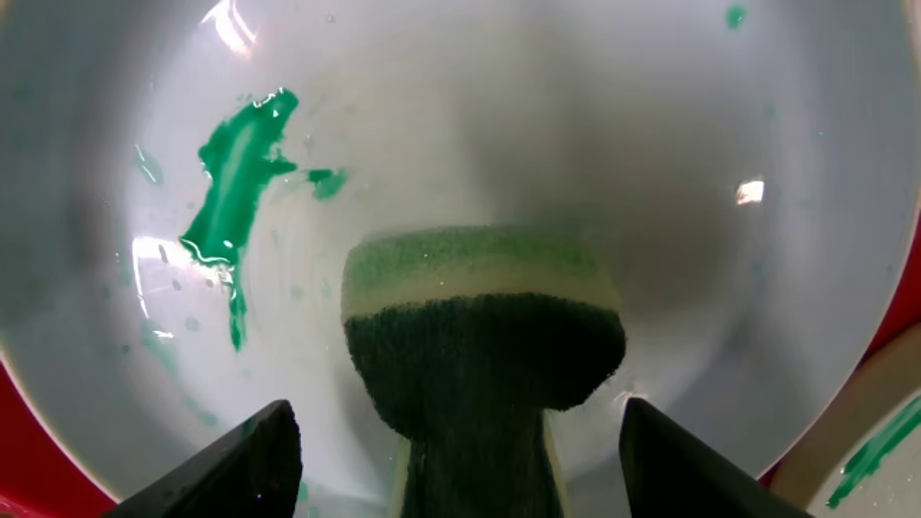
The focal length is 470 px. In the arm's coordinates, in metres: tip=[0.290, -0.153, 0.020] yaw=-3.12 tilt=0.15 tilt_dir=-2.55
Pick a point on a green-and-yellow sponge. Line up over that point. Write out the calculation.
Green-and-yellow sponge: at (482, 331)
Where the gripper would land: (456, 426)
Offset right in the image ≈ 0.004 m
Offset up in the image ≈ 0.027 m
Image right, in the arm's axes = (cos(yaw), sin(yaw)) = (cos(-3.12), sin(-3.12)) = (-1.000, -0.022)
Image up, in the arm's axes = (-sin(yaw), cos(yaw)) = (0.022, -1.000)
Move = offset right * image right + offset up * image up = 0.004 * (-1.000, -0.022) + 0.027 * (0.022, -1.000) = (-0.003, -0.027) m
New position = tip + move = (0.290, -0.153) + (-0.003, -0.027) = (0.287, -0.180) m
Distance to move = sqrt((-0.003)^2 + (-0.027)^2) = 0.027 m
Lined up before moving (within 0.02 m)? 0.027 >= 0.02, so no
